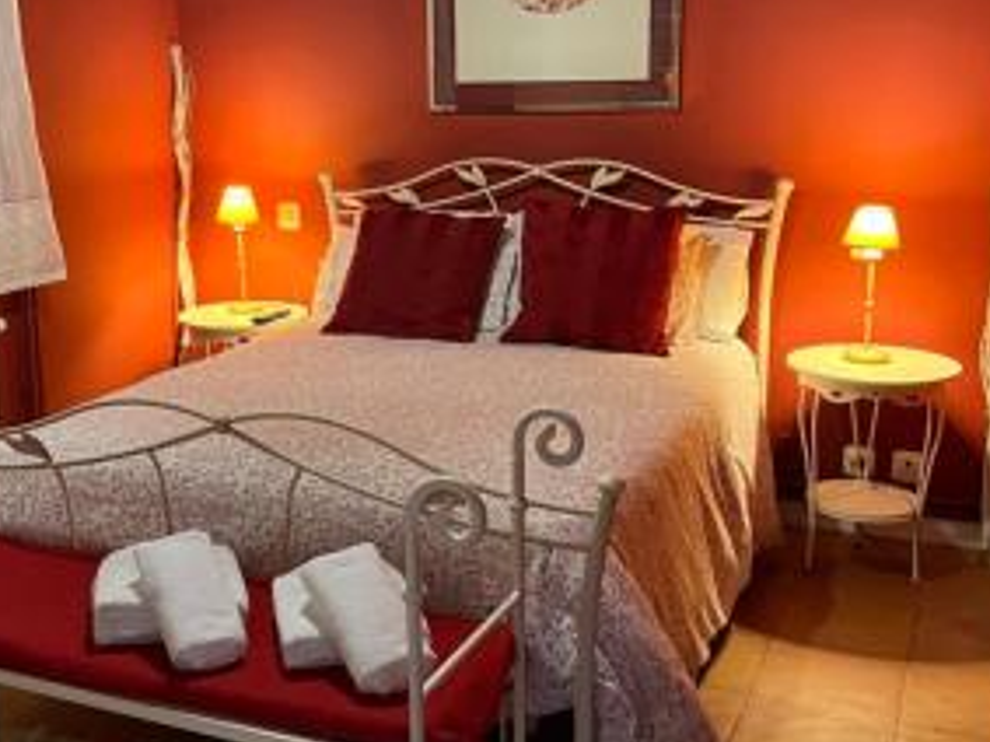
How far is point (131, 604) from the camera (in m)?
2.203
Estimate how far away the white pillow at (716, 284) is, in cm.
379.7
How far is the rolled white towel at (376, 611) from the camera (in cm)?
206.8
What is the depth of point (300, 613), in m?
2.092
